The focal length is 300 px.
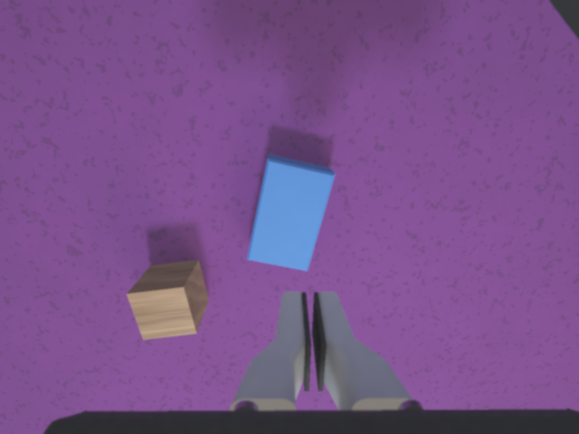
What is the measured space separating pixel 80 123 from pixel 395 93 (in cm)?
18.1

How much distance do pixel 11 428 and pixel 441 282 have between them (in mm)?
368

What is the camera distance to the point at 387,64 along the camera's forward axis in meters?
0.164

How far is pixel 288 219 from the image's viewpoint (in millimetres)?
171

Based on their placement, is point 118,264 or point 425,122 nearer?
point 425,122

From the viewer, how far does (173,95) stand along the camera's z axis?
16.6 cm

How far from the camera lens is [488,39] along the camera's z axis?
161mm

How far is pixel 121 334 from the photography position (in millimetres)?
220

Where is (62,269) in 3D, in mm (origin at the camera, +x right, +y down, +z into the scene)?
(-153, 36, 201)

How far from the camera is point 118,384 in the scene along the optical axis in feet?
0.775

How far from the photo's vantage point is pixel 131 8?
0.152 meters

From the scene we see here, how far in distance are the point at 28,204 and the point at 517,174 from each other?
0.306m

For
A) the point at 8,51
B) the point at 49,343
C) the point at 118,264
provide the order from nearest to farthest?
the point at 8,51
the point at 118,264
the point at 49,343

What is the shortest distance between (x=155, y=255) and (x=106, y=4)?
0.142 meters

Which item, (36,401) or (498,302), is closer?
(498,302)

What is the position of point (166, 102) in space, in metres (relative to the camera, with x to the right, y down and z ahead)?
(-0.069, -0.064, 0.167)

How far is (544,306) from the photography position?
0.729 ft
